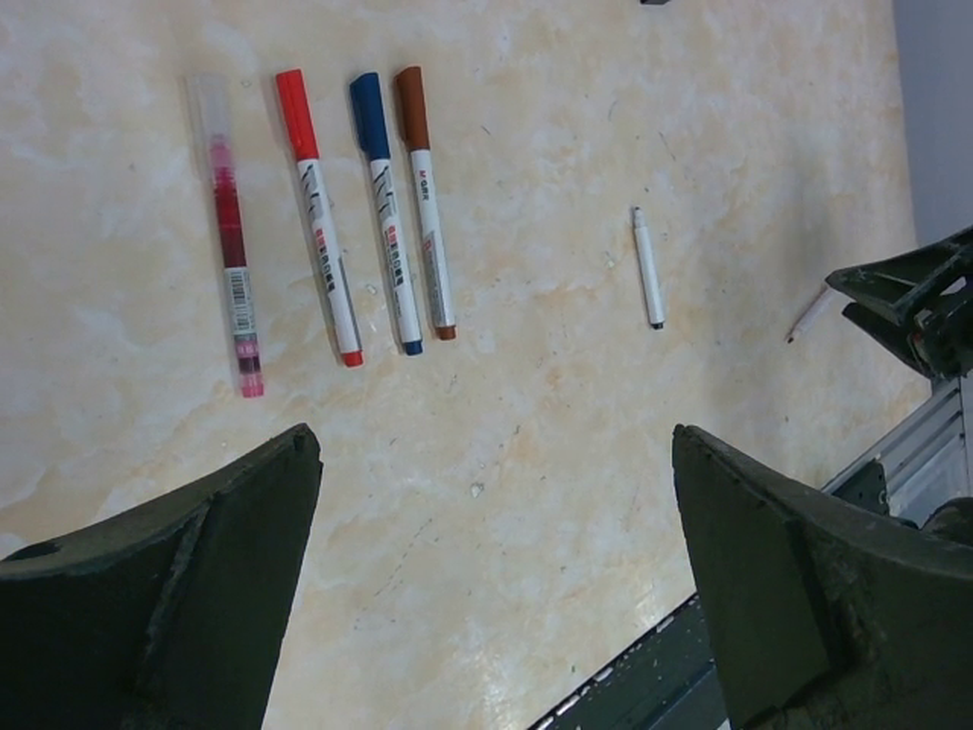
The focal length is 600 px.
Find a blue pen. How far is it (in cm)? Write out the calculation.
Location: (367, 92)
Edge pixels: (362, 75), (409, 354)
Apparent size = √((409 − 362)² + (354 − 75)²) = 283 px
True size ≈ 13.9 cm
Depth = focal length × true size ÷ apparent size = 600 × 13.9 ÷ 283 = 29.5 cm
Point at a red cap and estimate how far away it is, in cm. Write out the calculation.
Location: (295, 110)
Edge pixels: (287, 72), (305, 158)
Apparent size = √((305 − 287)² + (158 − 72)²) = 88 px
True size ≈ 3.8 cm
Depth = focal length × true size ÷ apparent size = 600 × 3.8 ÷ 88 = 25.9 cm
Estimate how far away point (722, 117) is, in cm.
45.1
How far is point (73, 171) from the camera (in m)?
0.235
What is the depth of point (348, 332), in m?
0.290
